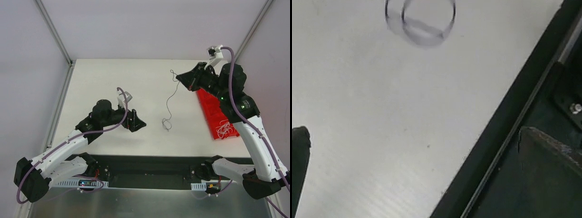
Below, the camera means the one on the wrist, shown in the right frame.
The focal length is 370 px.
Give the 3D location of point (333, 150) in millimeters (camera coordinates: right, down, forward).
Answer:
(-90, 36, 320)

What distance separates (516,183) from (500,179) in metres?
0.022

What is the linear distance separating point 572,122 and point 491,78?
0.126m

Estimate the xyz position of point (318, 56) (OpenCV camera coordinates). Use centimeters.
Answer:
(-10.7, -4.7, 33.1)

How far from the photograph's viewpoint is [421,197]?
0.354 meters

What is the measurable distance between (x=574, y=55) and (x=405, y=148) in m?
0.284

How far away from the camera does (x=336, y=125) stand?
326 mm

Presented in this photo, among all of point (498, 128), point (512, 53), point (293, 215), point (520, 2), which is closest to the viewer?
point (293, 215)

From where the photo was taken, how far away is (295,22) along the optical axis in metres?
0.326

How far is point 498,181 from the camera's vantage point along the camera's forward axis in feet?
1.316

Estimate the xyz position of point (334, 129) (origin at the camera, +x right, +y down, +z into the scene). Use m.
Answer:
(-0.090, 0.018, 0.324)

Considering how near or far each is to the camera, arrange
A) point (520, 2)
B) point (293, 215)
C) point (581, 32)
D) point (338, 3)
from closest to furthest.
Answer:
1. point (293, 215)
2. point (338, 3)
3. point (520, 2)
4. point (581, 32)

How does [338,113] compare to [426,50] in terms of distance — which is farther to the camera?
[426,50]

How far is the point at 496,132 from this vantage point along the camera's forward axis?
0.423m

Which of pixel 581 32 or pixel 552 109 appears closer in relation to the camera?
pixel 552 109

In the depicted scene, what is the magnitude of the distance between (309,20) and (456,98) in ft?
0.549

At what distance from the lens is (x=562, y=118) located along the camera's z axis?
0.469 meters

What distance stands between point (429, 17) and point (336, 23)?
0.107 metres

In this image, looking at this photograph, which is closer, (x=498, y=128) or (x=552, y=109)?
(x=498, y=128)

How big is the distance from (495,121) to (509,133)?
2.3 cm

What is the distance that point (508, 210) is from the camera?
398 mm

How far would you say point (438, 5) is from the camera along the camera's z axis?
0.415m

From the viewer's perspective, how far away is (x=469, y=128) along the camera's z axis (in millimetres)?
400
